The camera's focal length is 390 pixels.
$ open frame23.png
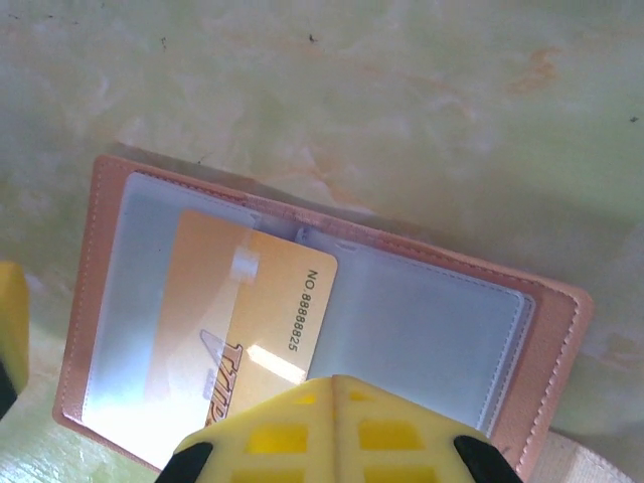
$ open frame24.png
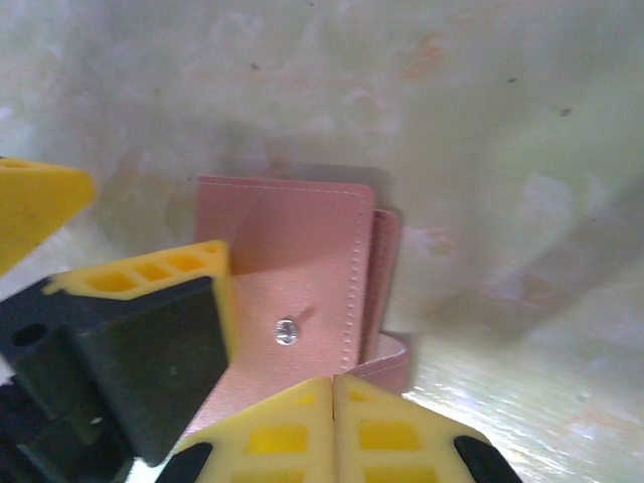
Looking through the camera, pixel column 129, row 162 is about 184 mm away.
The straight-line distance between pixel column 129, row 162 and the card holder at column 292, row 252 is 102 mm.
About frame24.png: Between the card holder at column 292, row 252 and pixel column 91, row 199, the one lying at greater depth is pixel column 91, row 199.
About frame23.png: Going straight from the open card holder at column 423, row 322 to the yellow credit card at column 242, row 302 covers 56 mm.
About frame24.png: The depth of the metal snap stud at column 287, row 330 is 142 mm.
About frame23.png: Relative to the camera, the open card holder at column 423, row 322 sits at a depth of 114 mm.
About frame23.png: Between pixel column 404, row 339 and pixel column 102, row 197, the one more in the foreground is pixel column 404, row 339.
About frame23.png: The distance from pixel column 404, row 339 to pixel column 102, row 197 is 115 mm.
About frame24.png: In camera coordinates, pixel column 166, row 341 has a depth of 98 mm.
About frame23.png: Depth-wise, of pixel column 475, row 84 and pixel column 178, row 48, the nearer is pixel column 475, row 84.
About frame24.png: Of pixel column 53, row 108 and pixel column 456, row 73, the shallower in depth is pixel column 456, row 73.
